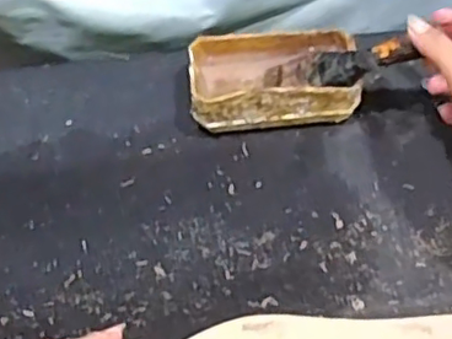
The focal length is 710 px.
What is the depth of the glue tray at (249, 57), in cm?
53.8
